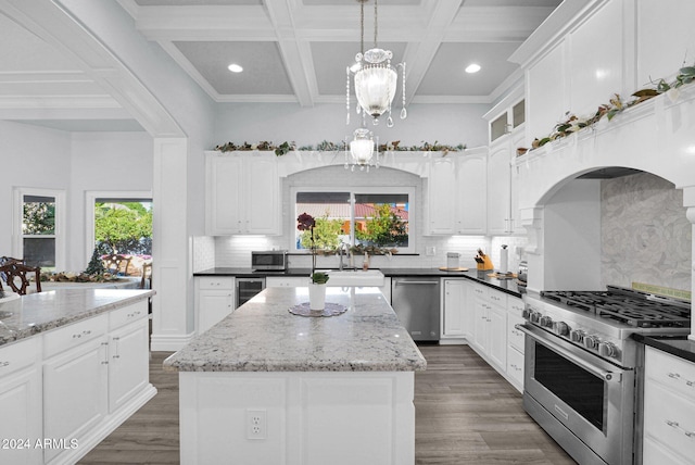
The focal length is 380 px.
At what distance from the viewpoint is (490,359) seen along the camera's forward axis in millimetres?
4016

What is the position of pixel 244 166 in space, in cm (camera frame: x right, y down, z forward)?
(-138, -89, 514)

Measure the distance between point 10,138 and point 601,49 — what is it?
25.6ft

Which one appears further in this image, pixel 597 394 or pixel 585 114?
pixel 585 114

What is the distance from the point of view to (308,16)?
339cm

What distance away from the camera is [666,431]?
1751 millimetres

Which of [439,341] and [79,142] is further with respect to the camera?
[79,142]

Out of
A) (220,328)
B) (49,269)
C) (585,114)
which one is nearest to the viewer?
(220,328)

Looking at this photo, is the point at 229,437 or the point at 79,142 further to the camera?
the point at 79,142

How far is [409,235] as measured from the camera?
561cm

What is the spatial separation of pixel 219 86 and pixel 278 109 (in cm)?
83

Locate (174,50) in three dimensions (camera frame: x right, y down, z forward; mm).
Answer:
(-1799, -1889, 3961)

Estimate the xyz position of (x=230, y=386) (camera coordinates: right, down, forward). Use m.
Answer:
(-0.46, 0.61, 1.51)

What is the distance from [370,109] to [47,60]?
4.55 metres

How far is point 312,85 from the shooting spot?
480cm

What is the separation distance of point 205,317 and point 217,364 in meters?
3.65

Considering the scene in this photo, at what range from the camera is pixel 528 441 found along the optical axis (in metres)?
2.61

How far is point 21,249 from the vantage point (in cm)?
623

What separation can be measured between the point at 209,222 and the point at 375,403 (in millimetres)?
4204

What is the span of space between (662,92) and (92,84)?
6240 mm

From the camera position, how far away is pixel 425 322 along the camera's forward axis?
4.79 m

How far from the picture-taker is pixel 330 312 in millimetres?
2258

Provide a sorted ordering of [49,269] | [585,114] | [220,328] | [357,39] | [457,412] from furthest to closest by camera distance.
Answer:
[49,269] → [357,39] → [457,412] → [585,114] → [220,328]
